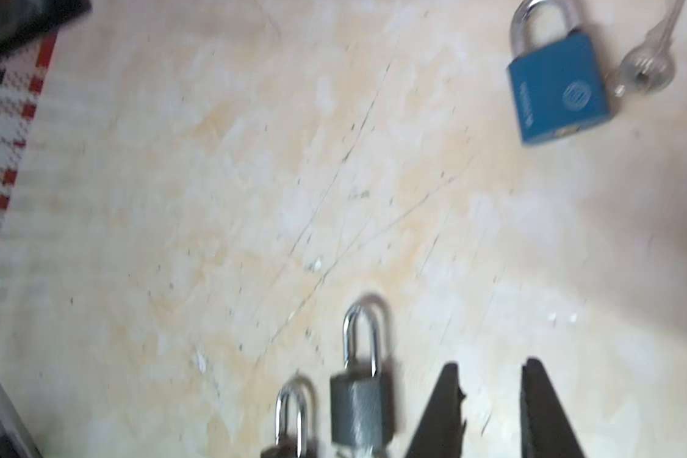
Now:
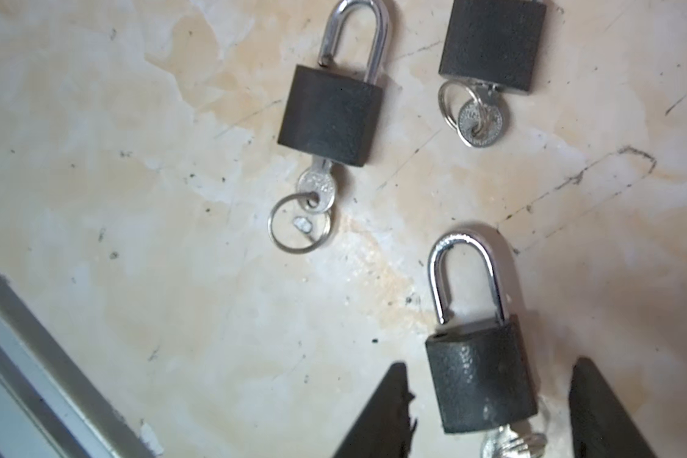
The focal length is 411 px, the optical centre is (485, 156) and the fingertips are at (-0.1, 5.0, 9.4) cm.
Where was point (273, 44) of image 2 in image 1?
[255, 427]
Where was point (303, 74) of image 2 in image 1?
out of view
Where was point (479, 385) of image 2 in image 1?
out of view
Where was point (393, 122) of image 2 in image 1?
out of view
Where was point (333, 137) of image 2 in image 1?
out of view
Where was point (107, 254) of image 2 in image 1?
out of view
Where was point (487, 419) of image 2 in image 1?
out of view
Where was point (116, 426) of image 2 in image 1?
out of view
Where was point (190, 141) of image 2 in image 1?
out of view
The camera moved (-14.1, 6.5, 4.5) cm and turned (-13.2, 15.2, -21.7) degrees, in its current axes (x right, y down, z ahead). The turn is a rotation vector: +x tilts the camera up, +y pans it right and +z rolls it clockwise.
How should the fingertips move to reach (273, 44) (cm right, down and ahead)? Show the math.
Match in image 1: (255, 427)
Lens distortion: small
Without the rotation = (255, 427) rotated by (13.2, -15.2, 21.7) degrees = (35, 221)
Parallax in x = 35 - 273 = -238 px
Pixels from centre = 35 - 485 = -450 px
Depth = (focal length * move right - pixels from centre * move ahead) / parallax = (411 * (-14.1) - (-450) * 4.5) / (-238) = (-5795.1 - (-2025)) / (-238) = -3770.1 / (-238) = 15.8 cm
Right of the camera: about -8.2 cm
Down from the camera: about -4.0 cm
Offset = (right, down, depth) - fingertips = (-8.2, -4.0, 15.8) - (-0.1, 5.0, 9.4) = (-8.1, -9.0, 6.4) cm
Is that point where the fingertips would close? no
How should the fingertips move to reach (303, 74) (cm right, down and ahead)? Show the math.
Match in image 1: out of view, so can't triangulate
Depth by eye: about 14.6 cm
Right of the camera: about -6.5 cm
Down from the camera: about -2.7 cm
Offset = (right, down, depth) - fingertips = (-6.5, -2.7, 14.6) - (-0.1, 5.0, 9.4) = (-6.4, -7.7, 5.2) cm
Is that point where the fingertips would close? no
